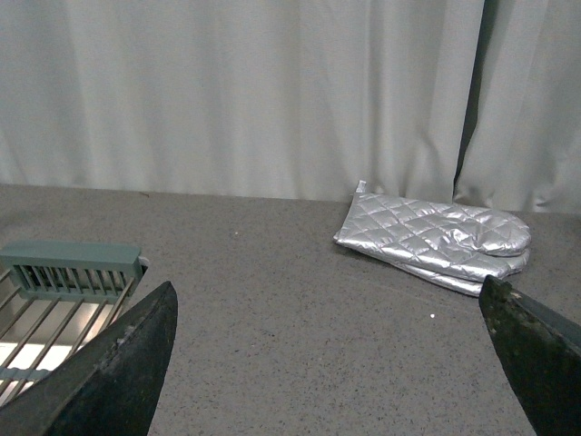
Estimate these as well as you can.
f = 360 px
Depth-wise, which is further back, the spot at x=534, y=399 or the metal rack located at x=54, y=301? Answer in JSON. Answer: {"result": "metal rack located at x=54, y=301"}
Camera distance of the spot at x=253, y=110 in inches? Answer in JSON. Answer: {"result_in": 22.6}
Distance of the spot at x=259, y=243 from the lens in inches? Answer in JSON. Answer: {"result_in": 21.5}
